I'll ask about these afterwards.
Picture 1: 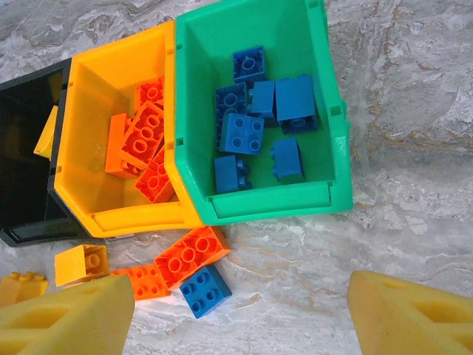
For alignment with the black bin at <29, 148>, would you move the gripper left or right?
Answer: Left.
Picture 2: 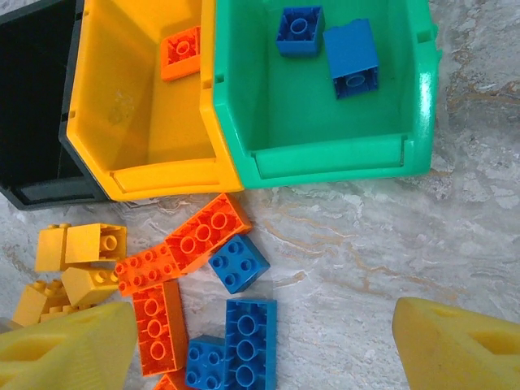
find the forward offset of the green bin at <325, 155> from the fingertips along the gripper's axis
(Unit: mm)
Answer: ~121 millimetres.
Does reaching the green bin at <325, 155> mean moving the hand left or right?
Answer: Right.
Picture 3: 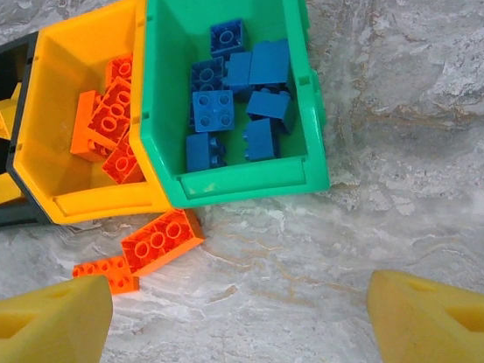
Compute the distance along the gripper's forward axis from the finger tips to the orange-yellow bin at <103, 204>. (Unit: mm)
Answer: ~171 millimetres.
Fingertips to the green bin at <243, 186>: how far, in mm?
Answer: ~154 millimetres.
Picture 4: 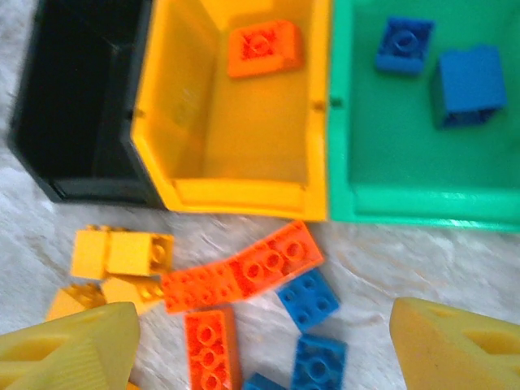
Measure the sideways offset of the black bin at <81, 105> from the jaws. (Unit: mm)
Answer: Left: 167 millimetres.
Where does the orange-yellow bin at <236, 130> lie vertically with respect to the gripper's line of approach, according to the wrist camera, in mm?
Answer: Up: 8 millimetres.
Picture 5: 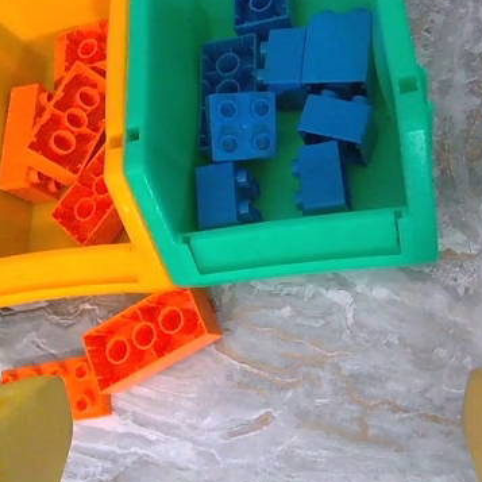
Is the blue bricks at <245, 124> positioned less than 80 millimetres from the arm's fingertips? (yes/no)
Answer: No.
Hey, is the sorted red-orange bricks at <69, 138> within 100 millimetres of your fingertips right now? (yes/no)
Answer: No.
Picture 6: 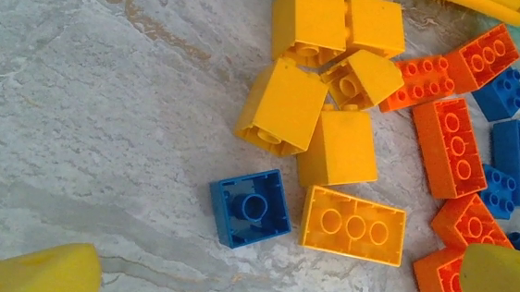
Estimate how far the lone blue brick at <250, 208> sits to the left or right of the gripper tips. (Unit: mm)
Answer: Left: 14 millimetres.
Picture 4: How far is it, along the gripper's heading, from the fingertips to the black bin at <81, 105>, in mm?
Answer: ~232 millimetres.
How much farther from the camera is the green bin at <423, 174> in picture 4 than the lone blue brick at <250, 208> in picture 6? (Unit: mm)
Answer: 34 millimetres.
